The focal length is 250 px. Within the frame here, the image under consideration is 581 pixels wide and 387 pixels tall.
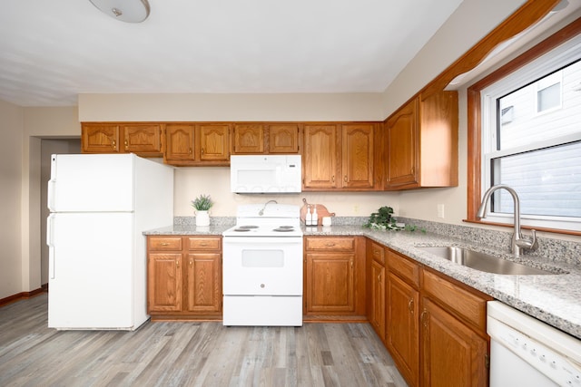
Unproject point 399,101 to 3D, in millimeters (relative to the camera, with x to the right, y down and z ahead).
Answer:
(1080, -905, 2482)

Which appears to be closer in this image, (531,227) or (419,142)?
(531,227)

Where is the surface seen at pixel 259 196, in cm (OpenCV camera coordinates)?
(-39, 3, 317)

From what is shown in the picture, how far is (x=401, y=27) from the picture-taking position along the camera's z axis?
1.83 m

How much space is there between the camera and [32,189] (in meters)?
3.37

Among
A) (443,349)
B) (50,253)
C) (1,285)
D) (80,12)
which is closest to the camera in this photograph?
(443,349)

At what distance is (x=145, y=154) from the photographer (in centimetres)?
293

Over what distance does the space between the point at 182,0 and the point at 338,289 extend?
2623 mm

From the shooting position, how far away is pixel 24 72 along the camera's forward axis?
2.47 meters

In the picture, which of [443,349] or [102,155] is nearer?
[443,349]

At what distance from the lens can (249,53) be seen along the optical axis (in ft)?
7.09

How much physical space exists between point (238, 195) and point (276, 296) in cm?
136

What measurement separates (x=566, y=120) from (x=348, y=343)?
2.09 meters

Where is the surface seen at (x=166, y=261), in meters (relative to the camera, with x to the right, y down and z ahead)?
(-1.26, 0.69, 2.56)

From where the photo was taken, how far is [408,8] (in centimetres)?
165

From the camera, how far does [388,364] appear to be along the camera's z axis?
1.88 m

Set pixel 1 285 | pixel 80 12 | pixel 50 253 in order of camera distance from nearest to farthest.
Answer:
pixel 80 12, pixel 50 253, pixel 1 285

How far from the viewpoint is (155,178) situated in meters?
2.75

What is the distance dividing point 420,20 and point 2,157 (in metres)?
4.74

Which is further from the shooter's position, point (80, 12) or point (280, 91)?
point (280, 91)

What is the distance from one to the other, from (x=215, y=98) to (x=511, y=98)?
270 centimetres

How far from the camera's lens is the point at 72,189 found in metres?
2.31

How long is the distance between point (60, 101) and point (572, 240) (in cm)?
492
